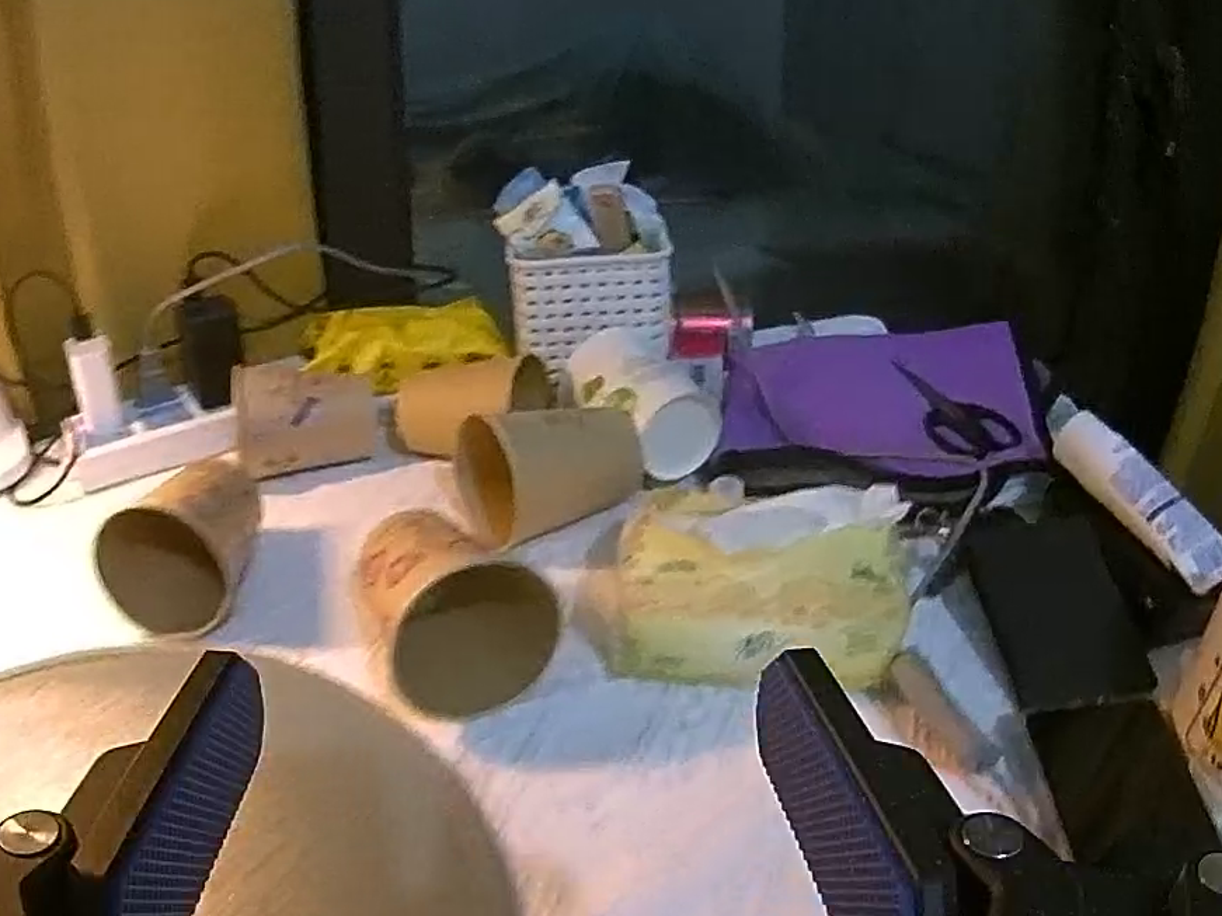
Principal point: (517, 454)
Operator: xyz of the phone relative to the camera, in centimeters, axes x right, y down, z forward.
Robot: 24.8, 8.1, 33.1
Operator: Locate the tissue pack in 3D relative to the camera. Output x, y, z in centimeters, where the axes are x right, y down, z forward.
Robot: 10.0, 6.3, 33.1
